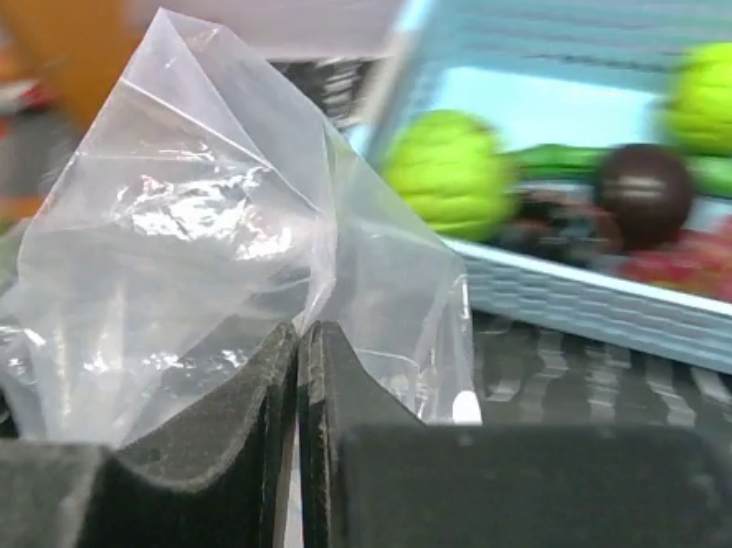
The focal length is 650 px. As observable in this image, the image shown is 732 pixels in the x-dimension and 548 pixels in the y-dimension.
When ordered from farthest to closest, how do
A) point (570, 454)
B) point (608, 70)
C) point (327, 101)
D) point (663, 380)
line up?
point (327, 101), point (608, 70), point (663, 380), point (570, 454)

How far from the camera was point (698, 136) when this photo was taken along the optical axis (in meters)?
0.384

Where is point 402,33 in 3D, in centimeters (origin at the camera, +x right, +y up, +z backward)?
(2.2, 14.9, -40.0)

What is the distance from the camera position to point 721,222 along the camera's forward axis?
14.26 inches

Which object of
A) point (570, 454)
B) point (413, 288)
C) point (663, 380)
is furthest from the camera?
point (663, 380)

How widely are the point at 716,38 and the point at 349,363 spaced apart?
393mm

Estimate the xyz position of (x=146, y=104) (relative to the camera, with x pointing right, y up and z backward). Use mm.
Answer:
(-73, 56, -211)

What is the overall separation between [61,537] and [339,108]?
0.477 meters

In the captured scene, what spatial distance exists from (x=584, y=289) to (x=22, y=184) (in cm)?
43.0

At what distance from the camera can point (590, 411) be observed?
0.356 meters

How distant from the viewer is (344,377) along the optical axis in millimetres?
104

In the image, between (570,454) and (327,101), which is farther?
(327,101)

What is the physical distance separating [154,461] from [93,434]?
0.123m

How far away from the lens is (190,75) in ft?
0.683

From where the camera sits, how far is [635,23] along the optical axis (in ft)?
1.343

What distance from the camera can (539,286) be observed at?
1.086ft

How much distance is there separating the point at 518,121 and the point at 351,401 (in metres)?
0.397

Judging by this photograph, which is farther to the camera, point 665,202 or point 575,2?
point 575,2

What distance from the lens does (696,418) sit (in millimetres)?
347

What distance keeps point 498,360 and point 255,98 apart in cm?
22.2

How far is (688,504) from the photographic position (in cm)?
3.3

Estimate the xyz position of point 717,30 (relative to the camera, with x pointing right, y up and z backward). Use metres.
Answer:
(0.212, 0.147, -0.395)
